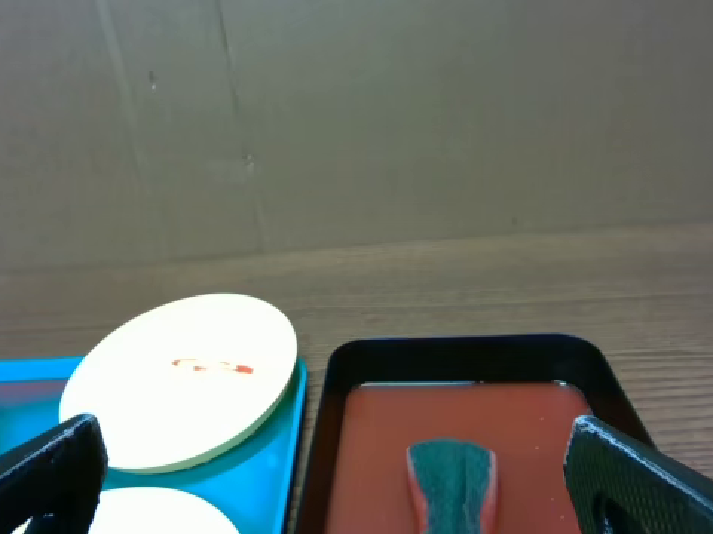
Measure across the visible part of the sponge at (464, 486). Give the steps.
Real size ~ 4.5 cm
Edges: (410, 486), (495, 486)
Size in the image = 495 - 410 = 85 px
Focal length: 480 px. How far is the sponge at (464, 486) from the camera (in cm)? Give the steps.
Distance from the camera = focal length * real size / size in the image = 480 * 4.5 / 85 = 25.4 cm
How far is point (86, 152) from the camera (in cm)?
62.4
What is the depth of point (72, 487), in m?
0.085
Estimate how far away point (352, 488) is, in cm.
29.3
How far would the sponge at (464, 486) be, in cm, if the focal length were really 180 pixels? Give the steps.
Distance from the camera = focal length * real size / size in the image = 180 * 4.5 / 85 = 9.5 cm
